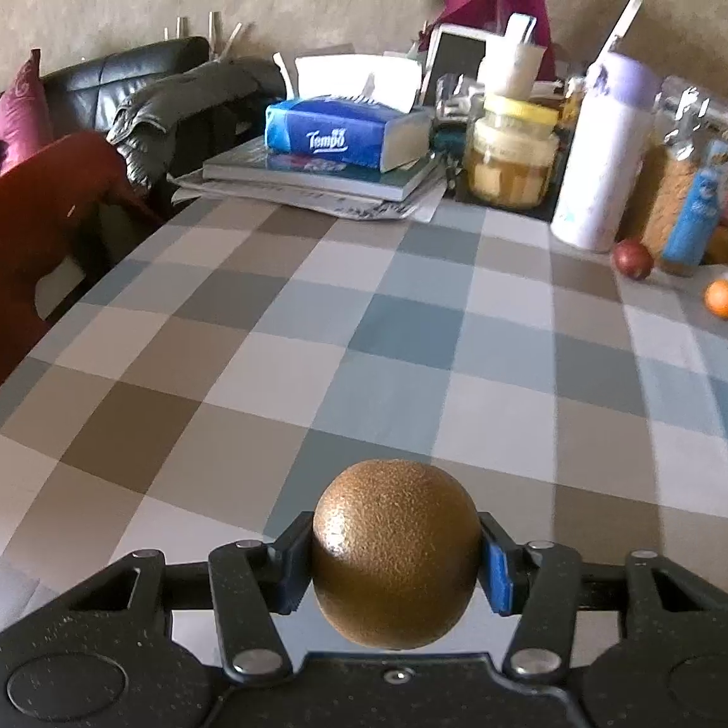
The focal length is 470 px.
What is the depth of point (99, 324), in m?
0.285
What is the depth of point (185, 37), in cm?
111.4
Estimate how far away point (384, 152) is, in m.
0.420
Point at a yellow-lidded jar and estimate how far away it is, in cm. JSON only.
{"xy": [512, 143], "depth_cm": 40.1}
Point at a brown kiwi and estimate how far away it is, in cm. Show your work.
Pixel: (396, 526)
Edge pixels: (312, 554), (479, 554)
Apparent span = 479 - 312 = 167 px
Actual span ≈ 4.5 cm
Depth = focal length * actual span / apparent span = 470 * 4.5 / 167 = 12.7 cm
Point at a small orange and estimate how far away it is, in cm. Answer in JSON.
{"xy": [723, 298], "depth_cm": 35.0}
